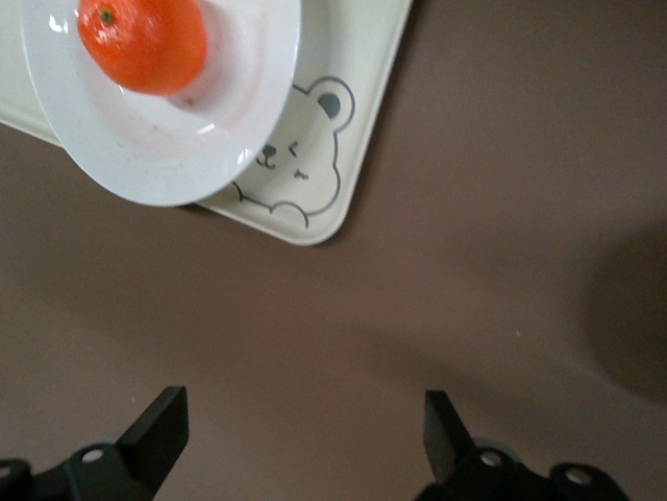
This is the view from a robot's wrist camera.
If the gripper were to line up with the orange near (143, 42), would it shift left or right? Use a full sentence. Compared with the jaws, the orange near (143, 42) is off to the left.
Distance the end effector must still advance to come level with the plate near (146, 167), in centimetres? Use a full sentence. Only counting the approach direction, the plate near (146, 167) is forward of the fingertip plane by 15.6 centimetres.
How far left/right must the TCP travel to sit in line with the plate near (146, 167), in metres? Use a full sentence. The left/right displacement of the plate near (146, 167) relative to the tool tip is 0.132 metres to the left.
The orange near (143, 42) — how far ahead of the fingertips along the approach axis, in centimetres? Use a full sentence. Ignoring sideways offset, the orange near (143, 42) is ahead of the fingertips along the approach axis by 9.3 centimetres.
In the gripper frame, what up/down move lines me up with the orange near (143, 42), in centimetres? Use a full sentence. The up/down move of the end effector in its own frame that lines it up with the orange near (143, 42) is 17.4 centimetres up.
